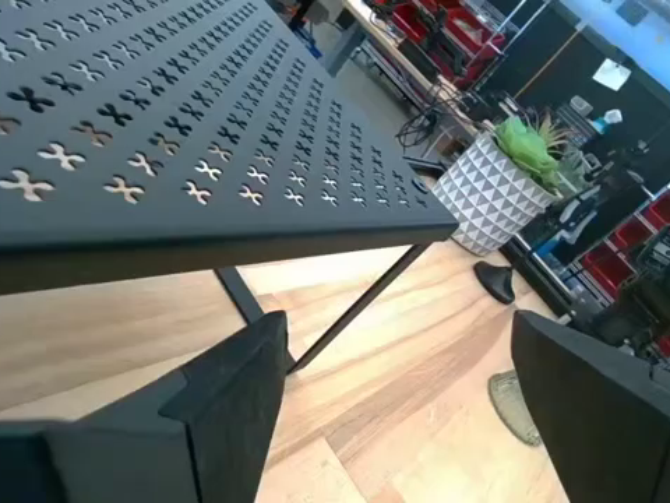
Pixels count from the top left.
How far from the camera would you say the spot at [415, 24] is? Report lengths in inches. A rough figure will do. 99 in
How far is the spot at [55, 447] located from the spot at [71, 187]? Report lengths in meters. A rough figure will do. 0.05 m
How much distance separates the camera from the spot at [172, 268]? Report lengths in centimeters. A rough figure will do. 9 cm
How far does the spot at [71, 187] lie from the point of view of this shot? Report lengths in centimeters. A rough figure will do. 8 cm
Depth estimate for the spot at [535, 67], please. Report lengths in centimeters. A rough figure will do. 443 cm
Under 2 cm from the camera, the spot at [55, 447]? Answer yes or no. No
